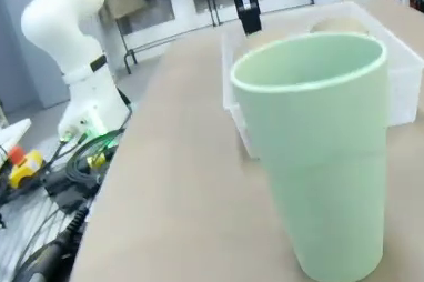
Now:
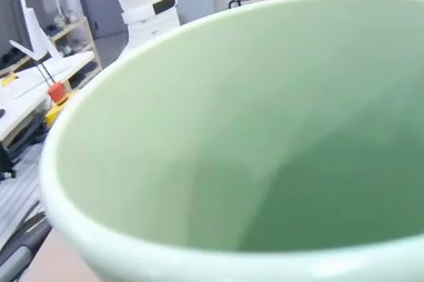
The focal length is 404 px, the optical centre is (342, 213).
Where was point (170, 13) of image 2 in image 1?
[103, 70]
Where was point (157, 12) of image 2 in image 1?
[94, 70]
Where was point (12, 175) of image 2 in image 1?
[3, 226]
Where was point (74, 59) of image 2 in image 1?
[14, 128]
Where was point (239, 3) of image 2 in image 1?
[133, 56]
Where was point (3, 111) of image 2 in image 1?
out of view
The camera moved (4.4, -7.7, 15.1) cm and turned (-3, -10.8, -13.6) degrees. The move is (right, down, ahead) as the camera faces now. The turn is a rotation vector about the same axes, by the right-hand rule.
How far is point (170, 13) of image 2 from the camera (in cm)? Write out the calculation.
In image 1: (103, 70)
Lens distortion: too large to triangulate
Estimated depth: about 68.5 cm
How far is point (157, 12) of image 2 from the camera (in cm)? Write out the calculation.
In image 1: (94, 70)
Lens distortion: too large to triangulate
Estimated depth: about 65.6 cm
